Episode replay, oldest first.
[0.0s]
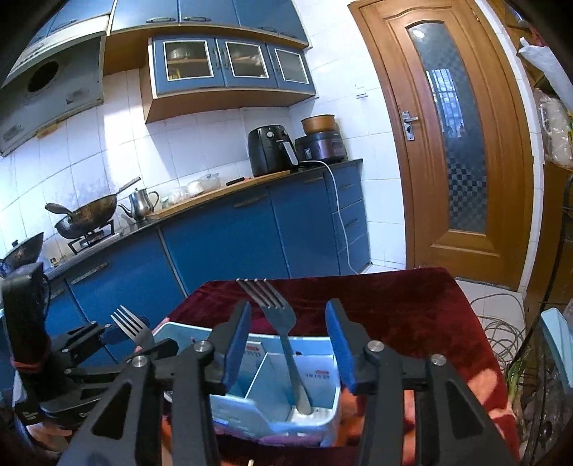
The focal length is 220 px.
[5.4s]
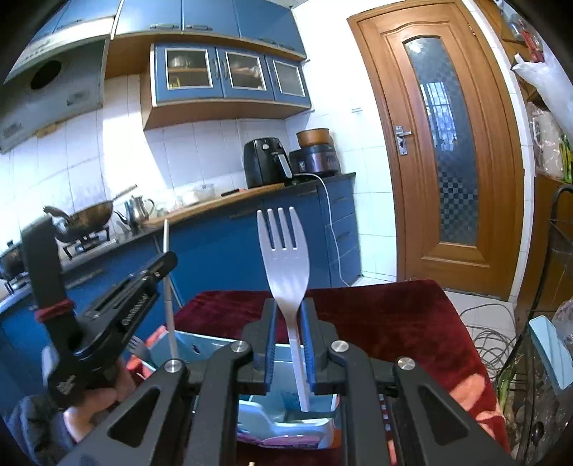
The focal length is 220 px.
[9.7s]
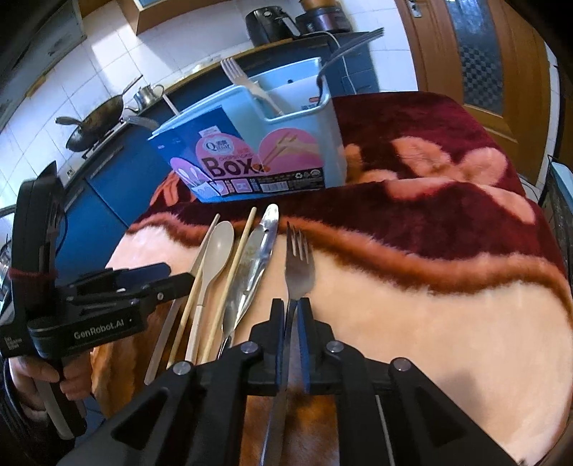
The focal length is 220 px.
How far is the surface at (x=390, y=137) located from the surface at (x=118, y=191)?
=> 77.8cm.
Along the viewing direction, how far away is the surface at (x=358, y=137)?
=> 23.1cm.
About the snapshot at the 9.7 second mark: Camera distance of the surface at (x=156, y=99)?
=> 49.0cm.
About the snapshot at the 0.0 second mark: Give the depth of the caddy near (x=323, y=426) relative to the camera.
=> 12.0cm.
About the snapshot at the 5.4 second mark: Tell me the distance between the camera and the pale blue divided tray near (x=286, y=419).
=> 20.4cm.
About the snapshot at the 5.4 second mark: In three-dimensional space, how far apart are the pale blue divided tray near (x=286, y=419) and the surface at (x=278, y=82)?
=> 155.9cm.
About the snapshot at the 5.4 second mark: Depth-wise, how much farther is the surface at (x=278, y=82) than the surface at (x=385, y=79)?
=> 18.0cm.
